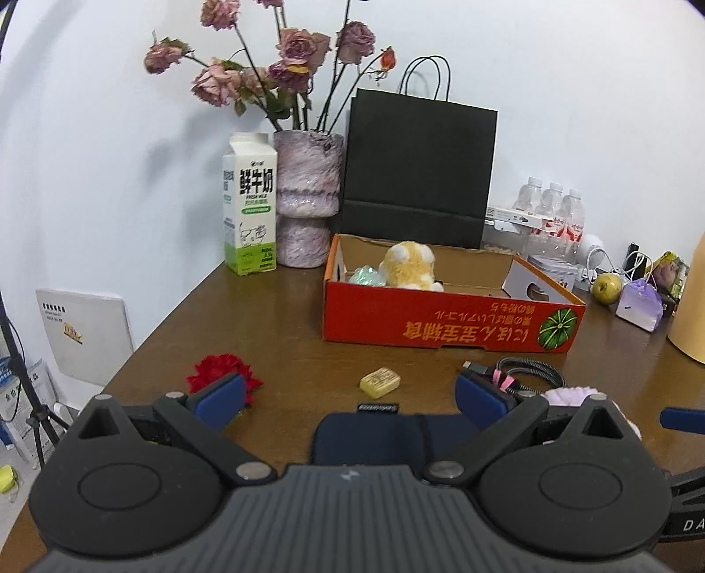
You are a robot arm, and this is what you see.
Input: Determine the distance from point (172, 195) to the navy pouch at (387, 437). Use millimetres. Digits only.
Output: 671
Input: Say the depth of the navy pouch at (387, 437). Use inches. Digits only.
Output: 7.6
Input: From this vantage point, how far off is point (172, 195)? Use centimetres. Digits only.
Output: 62.4
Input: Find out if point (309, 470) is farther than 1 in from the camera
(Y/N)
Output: Y
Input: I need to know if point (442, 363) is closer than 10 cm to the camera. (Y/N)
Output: N
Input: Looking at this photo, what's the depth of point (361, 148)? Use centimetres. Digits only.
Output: 50.5
